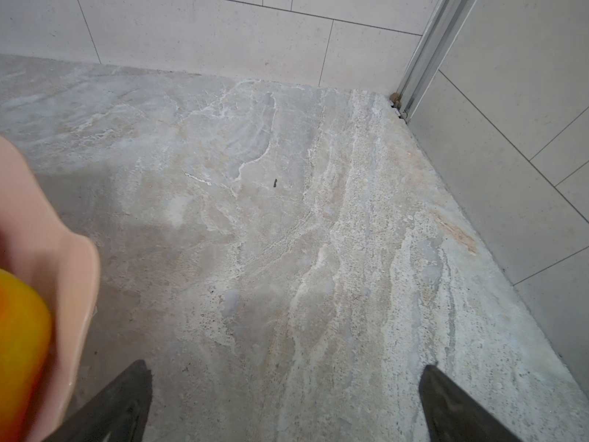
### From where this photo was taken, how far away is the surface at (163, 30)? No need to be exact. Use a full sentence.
Relative to the camera, the surface at (163, 30) sits at a depth of 31 centimeters.

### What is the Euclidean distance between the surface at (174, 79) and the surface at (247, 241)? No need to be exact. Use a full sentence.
The 3D distance between the surface at (174, 79) and the surface at (247, 241) comes to 25 centimeters.

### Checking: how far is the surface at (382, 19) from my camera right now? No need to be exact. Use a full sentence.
In camera coordinates, the surface at (382, 19) has a depth of 34 centimeters.

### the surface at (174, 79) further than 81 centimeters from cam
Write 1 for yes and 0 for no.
0

